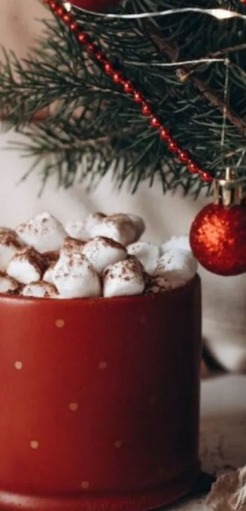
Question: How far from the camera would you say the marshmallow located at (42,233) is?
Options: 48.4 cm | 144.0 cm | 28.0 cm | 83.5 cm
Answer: 48.4 cm

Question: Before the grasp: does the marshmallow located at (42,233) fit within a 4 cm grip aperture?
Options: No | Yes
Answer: Yes

